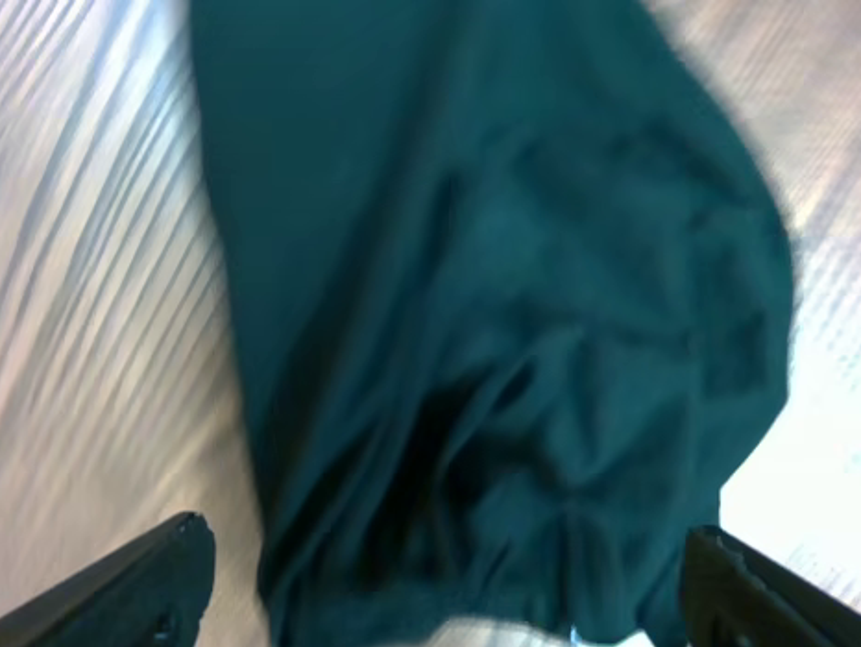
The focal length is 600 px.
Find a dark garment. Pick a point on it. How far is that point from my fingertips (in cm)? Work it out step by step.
Where the fingertips would meet: pixel (444, 547), depth ~ 9.5 cm
Dark garment: pixel (499, 222), depth ~ 25.6 cm
Forward = object depth - fingertip depth = 25.6 - 9.5 = 16.1 cm
Right of the fingertips ~ 2.2 cm
Down from the fingertips ~ -8.1 cm
Straight-line distance = sqrt(forward**2 + right**2 + down**2) = sqrt(16.1**2 + 2.2**2 + (-8.1)**2) = 18.2 cm
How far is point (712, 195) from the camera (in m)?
0.265
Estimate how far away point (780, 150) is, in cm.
26.9
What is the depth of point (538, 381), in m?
0.266
